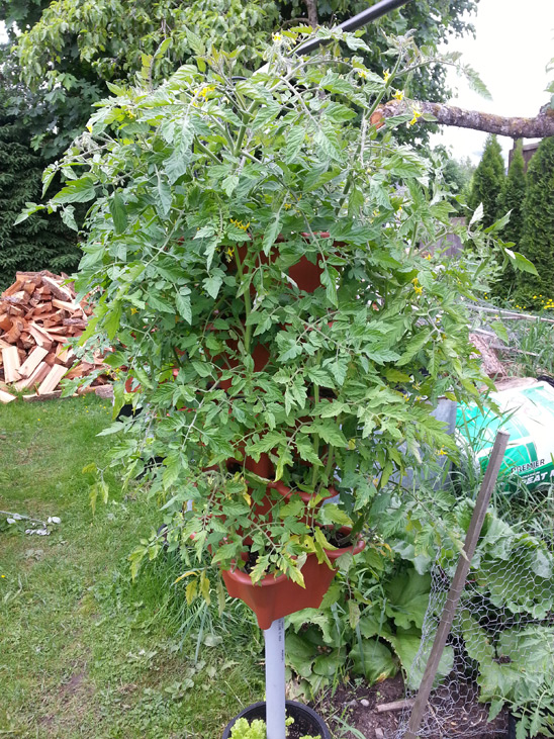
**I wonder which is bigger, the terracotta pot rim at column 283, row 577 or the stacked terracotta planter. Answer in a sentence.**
Size-wise, of the terracotta pot rim at column 283, row 577 and the stacked terracotta planter, the bigger one is the stacked terracotta planter.

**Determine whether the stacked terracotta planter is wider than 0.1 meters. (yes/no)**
yes

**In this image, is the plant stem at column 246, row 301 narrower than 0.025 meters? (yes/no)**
yes

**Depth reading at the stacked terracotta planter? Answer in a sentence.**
The stacked terracotta planter has a depth from the camera of 1.8 meters.

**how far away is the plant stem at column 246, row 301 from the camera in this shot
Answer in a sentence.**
As far as I can tell, the plant stem at column 246, row 301 is 1.6 meters from the camera.

